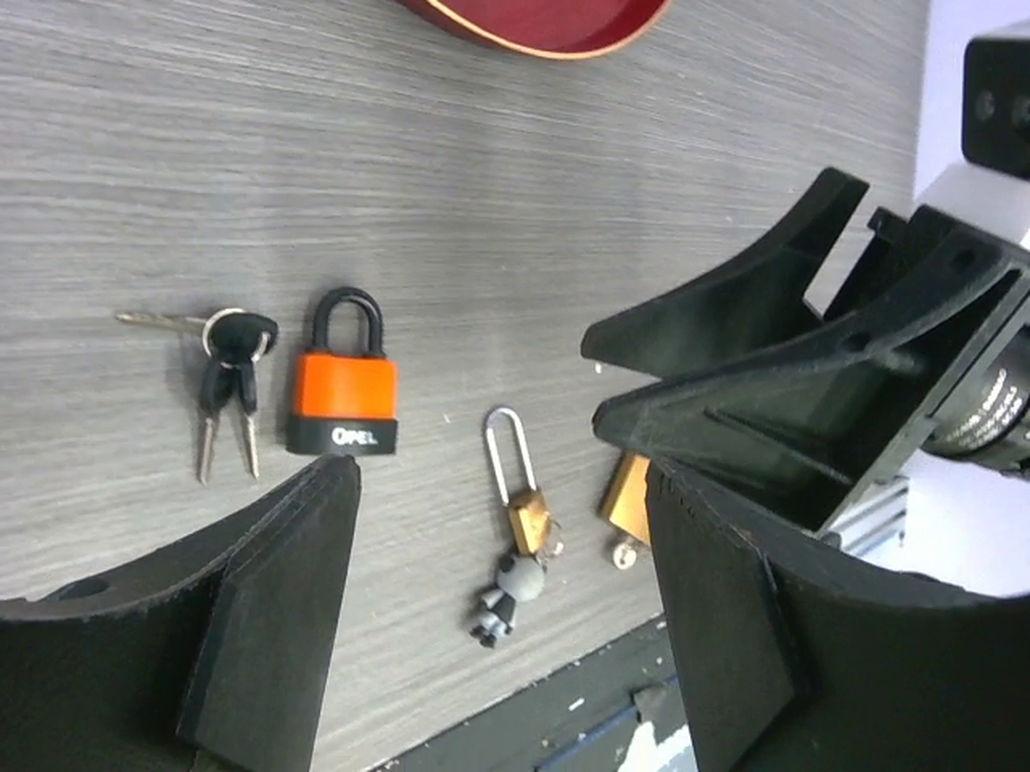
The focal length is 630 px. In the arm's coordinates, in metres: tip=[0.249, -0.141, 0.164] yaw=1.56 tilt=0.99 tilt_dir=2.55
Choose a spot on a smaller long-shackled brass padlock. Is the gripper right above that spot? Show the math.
Smaller long-shackled brass padlock: pixel (535, 529)
Going straight down, the gripper lands at: (274, 403)
Offset right in the image ≈ 0.134 m
Offset up in the image ≈ -0.081 m
Image right, in the arm's axes = (cos(yaw), sin(yaw)) = (cos(1.56), sin(1.56)) = (0.011, 1.000)
Image up, in the arm's axes = (-sin(yaw), cos(yaw)) = (-1.000, 0.011)
Move = offset right × image right + offset up × image up = 0.134 × (0.011, 1.000) + (-0.081) × (-1.000, 0.011) = (0.082, 0.133) m
Goal = tip + move = (0.249, -0.141) + (0.082, 0.133) = (0.331, -0.008) m
Length of the move = √(0.082² + 0.133²) = 0.156 m
Lined up (within 0.02 m)? 0.156 ≥ 0.02, so no
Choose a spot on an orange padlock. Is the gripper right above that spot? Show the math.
Orange padlock: pixel (345, 394)
Going straight down, the gripper lands at: (274, 403)
Offset right in the image ≈ 0.022 m
Offset up in the image ≈ 0.004 m
Image right, in the arm's axes = (cos(yaw), sin(yaw)) = (cos(1.56), sin(1.56)) = (0.011, 1.000)
Image up, in the arm's axes = (-sin(yaw), cos(yaw)) = (-1.000, 0.011)
Move = offset right × image right + offset up × image up = 0.022 × (0.011, 1.000) + 0.004 × (-1.000, 0.011) = (-0.004, 0.022) m
Goal = tip + move = (0.249, -0.141) + (-0.004, 0.022) = (0.245, -0.119) m
Length of the move = √((-0.004)² + 0.022²) = 0.022 m
Lined up (within 0.02 m)? 0.022 ≥ 0.02, so no
